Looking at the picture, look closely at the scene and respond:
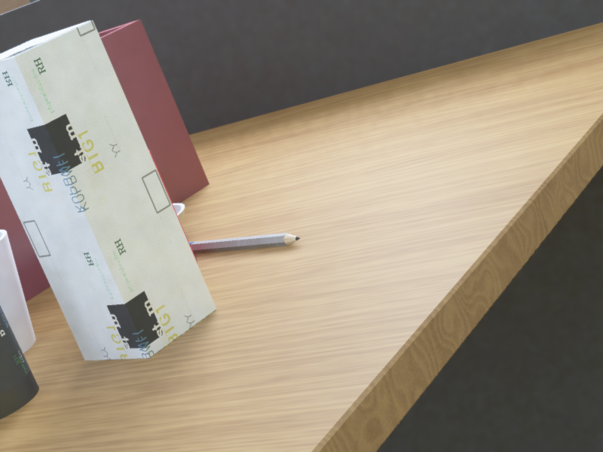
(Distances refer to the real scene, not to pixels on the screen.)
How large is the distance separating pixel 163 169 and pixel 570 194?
0.46m

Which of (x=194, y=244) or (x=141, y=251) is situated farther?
(x=194, y=244)

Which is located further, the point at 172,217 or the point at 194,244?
the point at 194,244

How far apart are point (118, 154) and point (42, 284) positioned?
1.051 ft

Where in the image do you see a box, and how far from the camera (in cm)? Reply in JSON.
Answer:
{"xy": [94, 200], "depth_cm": 84.2}

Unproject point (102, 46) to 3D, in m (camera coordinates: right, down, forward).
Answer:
(-0.127, -0.114, 0.858)

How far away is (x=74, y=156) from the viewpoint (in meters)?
0.83

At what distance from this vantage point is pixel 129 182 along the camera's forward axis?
86.3 centimetres

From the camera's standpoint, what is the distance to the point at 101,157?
0.85m

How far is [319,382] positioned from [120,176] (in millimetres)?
222

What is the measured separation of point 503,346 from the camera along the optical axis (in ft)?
5.01

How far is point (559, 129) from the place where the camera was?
100.6 cm

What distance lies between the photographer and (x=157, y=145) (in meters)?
1.26

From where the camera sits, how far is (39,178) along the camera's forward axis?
0.85 m

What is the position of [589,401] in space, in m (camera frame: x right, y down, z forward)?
(0.320, 0.195, 1.502)

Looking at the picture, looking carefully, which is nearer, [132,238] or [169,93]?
[132,238]

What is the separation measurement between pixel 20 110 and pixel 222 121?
2.494ft

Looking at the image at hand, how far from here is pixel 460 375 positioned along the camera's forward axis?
1572 mm
